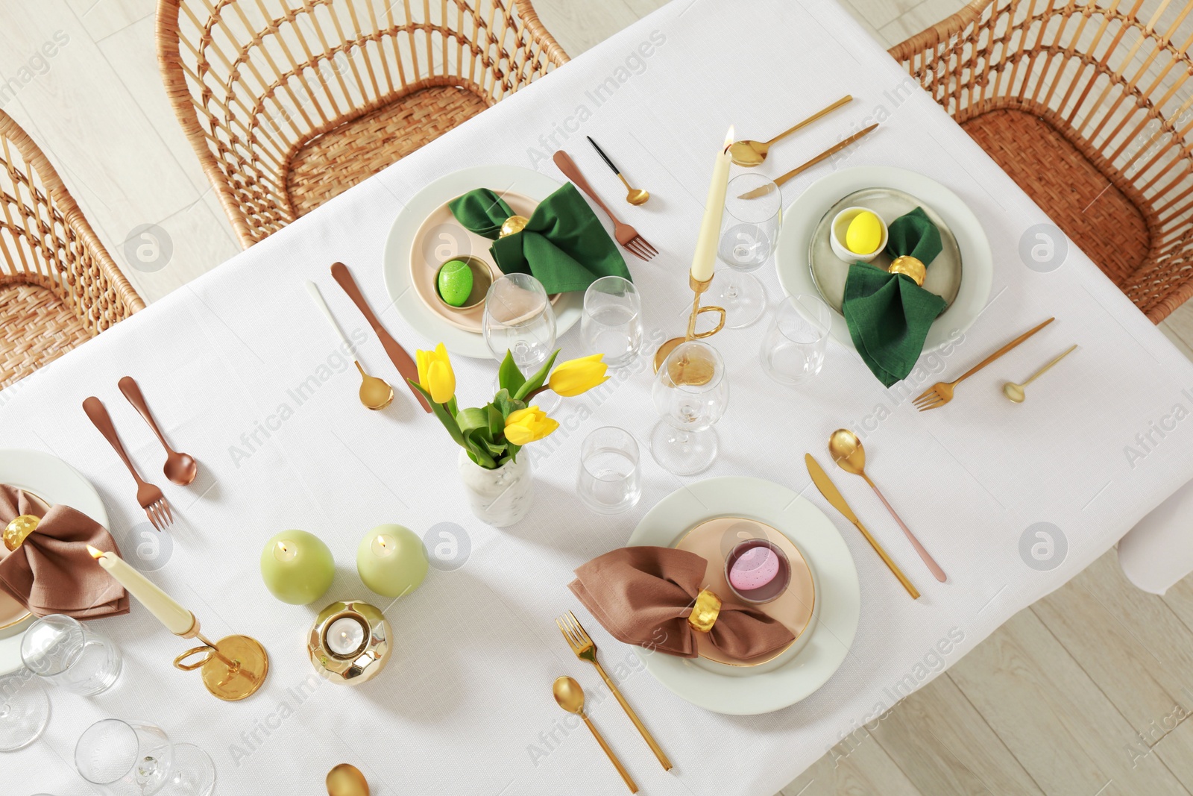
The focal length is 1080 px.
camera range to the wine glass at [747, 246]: 1.34 m
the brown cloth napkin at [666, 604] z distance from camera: 1.16 m
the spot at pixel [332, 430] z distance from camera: 1.29 m
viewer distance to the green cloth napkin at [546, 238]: 1.29 m
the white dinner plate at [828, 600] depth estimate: 1.20 m
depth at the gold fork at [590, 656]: 1.20 m
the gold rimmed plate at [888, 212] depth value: 1.34 m
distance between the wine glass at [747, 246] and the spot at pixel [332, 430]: 0.55 m
